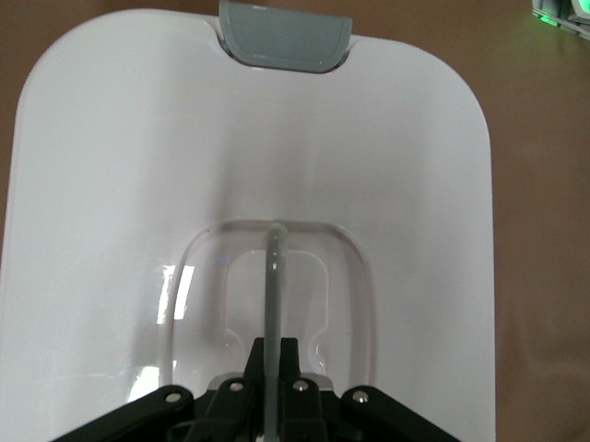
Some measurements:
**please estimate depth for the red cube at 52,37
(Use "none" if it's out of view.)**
none

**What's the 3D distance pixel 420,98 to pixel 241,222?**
Just about 4.9 inches.

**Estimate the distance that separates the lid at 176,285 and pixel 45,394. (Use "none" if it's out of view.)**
Somewhere around 2.8 inches.

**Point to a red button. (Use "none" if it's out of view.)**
none

